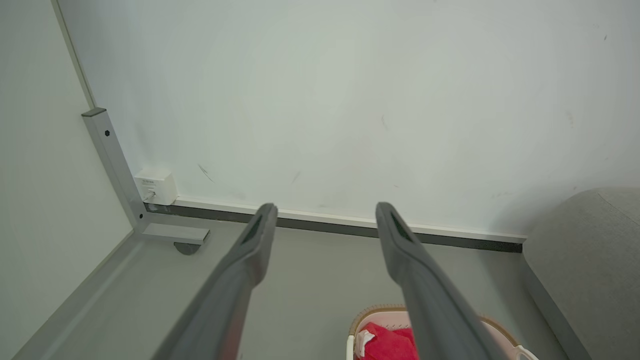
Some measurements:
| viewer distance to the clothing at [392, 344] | 40.5 centimeters |
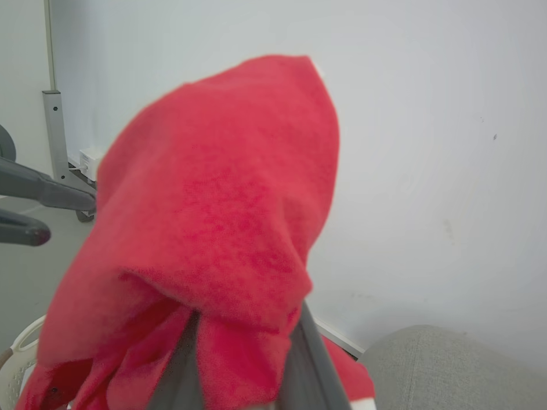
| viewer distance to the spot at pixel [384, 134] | 50.4 centimeters |
